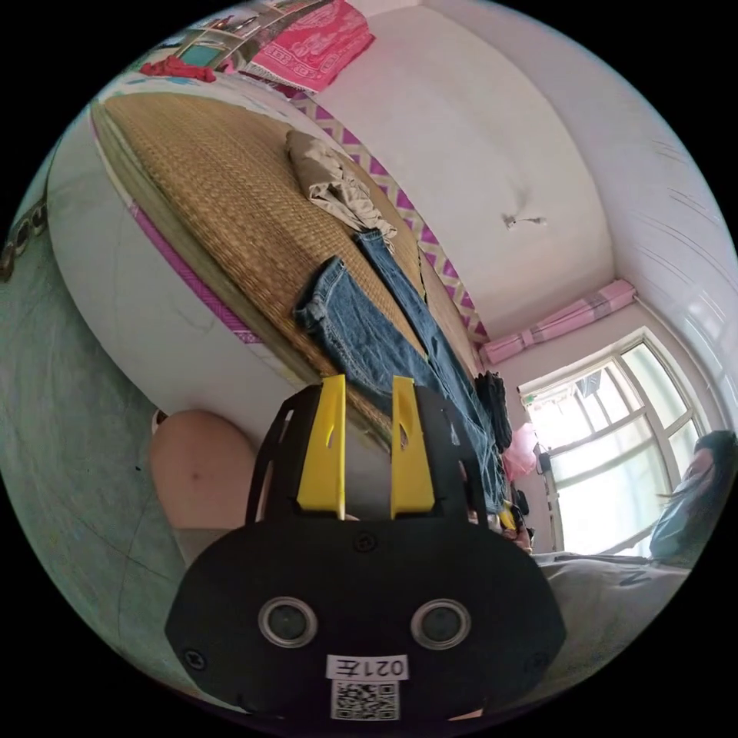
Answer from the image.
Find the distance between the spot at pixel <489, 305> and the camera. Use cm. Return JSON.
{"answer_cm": 237.6}
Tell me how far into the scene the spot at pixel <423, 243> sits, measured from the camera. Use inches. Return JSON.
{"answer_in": 77.7}
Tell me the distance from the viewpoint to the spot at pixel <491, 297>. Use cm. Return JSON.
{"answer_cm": 230.0}
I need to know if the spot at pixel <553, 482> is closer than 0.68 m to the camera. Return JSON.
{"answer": false}
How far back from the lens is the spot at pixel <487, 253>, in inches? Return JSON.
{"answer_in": 75.9}
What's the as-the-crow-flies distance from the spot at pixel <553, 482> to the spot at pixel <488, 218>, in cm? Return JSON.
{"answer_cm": 261.2}
